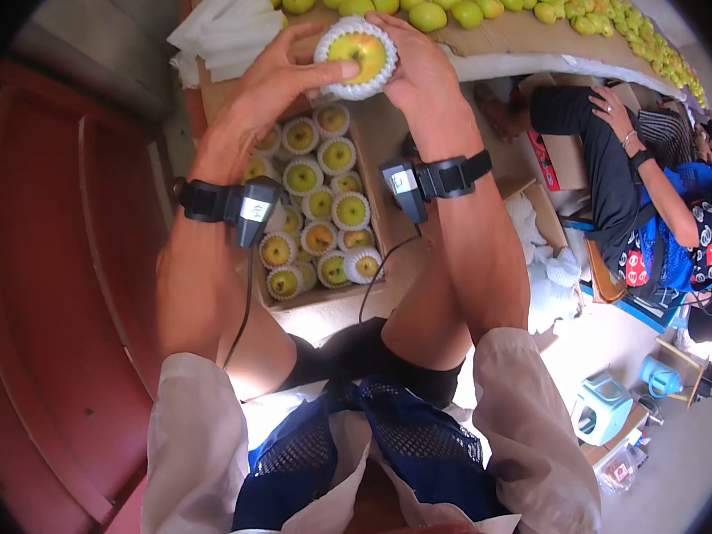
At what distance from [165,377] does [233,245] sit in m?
0.16

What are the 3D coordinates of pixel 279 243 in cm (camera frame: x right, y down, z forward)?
(-16.2, -5.0, 56.7)

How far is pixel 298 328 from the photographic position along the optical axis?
80.2 cm

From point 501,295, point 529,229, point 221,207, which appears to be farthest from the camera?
point 529,229

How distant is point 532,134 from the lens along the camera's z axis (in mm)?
718

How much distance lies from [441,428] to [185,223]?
34.9cm

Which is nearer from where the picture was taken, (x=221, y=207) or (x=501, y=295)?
(x=221, y=207)

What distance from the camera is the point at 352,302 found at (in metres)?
0.79

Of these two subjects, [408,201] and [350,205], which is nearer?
[408,201]

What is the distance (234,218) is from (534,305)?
73.3 centimetres

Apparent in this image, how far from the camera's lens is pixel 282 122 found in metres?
0.49

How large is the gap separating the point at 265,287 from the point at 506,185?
0.72 metres

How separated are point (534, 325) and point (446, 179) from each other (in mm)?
632

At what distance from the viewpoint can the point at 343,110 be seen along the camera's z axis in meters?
0.49

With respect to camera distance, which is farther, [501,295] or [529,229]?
[529,229]

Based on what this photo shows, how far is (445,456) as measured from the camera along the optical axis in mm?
211

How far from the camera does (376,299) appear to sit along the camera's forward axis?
0.81 metres

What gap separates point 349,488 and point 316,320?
671 mm

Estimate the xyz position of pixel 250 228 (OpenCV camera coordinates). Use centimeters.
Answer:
(-10.1, -3.8, 24.8)

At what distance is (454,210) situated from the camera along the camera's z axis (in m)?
0.24

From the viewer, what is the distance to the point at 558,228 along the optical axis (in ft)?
1.77

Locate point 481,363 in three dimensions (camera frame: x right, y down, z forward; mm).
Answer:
(131, 99, 249)

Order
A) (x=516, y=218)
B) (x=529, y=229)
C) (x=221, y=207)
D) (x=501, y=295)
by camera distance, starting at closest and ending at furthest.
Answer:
(x=221, y=207), (x=501, y=295), (x=516, y=218), (x=529, y=229)
